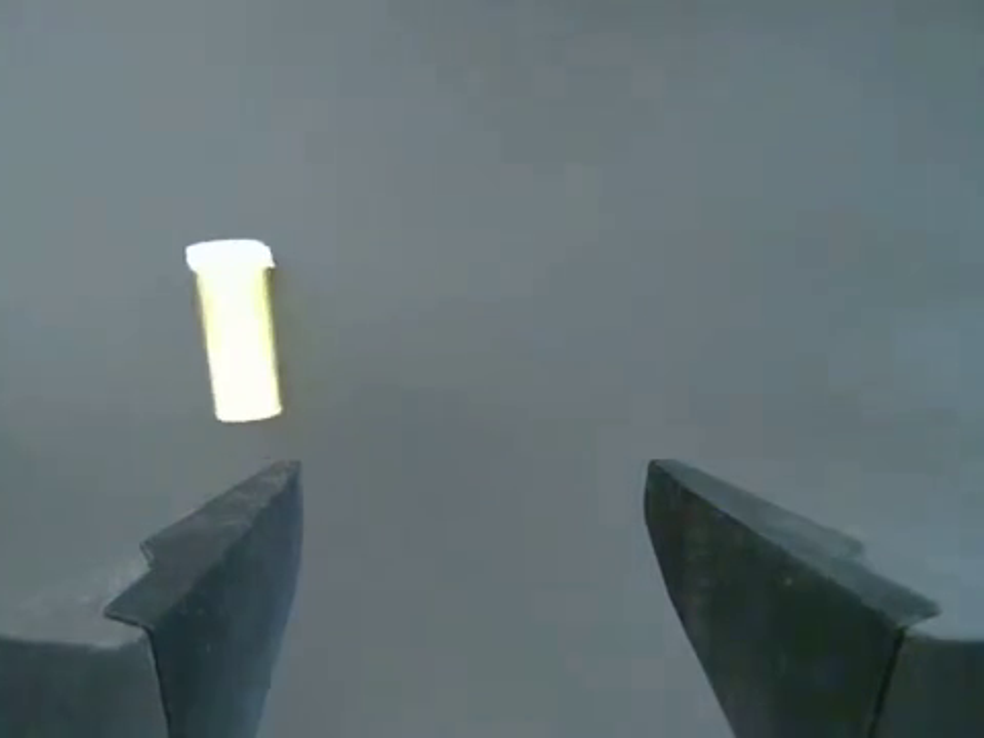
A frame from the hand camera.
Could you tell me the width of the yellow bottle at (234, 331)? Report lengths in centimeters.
2.5 centimeters
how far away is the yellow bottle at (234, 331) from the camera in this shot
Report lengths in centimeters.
23.7 centimeters
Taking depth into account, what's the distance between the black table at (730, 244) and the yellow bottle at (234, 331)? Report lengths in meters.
0.198 meters
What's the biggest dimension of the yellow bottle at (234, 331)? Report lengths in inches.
2.5 inches
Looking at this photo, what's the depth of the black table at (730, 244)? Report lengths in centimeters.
26.7 centimeters
